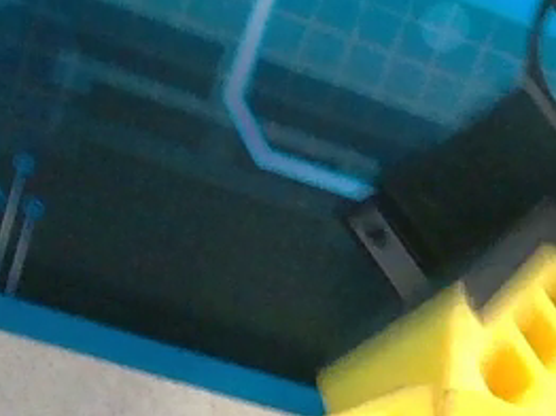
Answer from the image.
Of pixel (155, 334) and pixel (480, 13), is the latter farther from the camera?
Nope.

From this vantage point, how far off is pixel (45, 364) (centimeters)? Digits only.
75.9

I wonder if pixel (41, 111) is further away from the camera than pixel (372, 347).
Yep.

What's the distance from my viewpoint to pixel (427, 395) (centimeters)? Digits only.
8.8

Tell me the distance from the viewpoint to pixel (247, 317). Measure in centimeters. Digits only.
82.7

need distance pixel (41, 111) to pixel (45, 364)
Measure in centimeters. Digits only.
21.8

